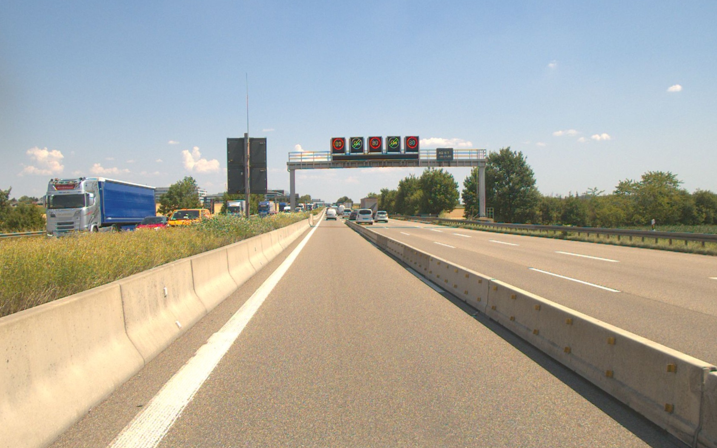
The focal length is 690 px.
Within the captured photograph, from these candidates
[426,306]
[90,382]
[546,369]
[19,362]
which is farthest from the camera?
[426,306]

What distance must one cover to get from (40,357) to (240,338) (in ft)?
12.5

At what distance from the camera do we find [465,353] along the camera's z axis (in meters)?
7.67

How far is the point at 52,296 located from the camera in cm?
600

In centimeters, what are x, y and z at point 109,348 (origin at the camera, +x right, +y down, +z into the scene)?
(-221, 105, 609)

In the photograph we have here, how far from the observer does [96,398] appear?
5.26 meters

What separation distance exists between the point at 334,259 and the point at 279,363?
52.4 ft

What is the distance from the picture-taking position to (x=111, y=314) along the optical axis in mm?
6337

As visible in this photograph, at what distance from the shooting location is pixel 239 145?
103 ft

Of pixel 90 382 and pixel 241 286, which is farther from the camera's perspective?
pixel 241 286

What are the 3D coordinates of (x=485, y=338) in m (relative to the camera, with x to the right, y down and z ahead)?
(1.56, 1.34, 8.49)

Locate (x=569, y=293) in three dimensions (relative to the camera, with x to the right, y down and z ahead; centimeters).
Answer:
(417, 131, 1372)

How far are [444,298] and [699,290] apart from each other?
5.79 m

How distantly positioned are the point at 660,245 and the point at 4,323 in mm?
31743

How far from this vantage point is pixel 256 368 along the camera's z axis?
6.85 metres

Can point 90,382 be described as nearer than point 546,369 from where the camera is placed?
Yes

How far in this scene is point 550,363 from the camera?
7.30m

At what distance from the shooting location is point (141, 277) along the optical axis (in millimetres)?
7584

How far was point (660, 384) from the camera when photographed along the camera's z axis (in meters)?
5.17

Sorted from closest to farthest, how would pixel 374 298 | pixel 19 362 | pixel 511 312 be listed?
1. pixel 19 362
2. pixel 511 312
3. pixel 374 298

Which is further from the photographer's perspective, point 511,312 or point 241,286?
point 241,286

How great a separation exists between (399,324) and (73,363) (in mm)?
5006

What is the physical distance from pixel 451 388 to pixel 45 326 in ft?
11.2
